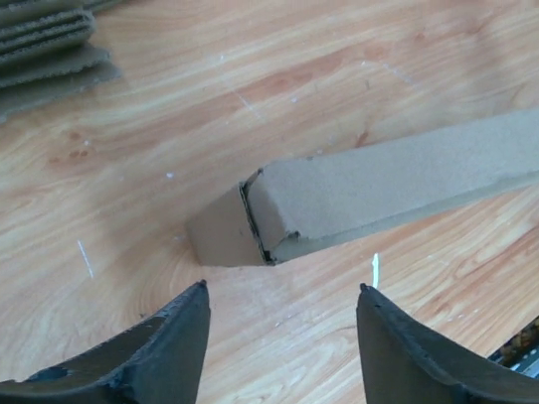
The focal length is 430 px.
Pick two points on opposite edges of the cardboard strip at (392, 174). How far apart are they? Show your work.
Physical size: about 3.2 cm
Opposite edges: (383, 143), (407, 221)
Size in the image = sqrt((407 - 383)^2 + (221 - 143)^2) = 82 px
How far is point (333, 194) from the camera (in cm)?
15.5
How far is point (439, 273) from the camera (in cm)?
34.0
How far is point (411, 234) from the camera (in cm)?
33.2
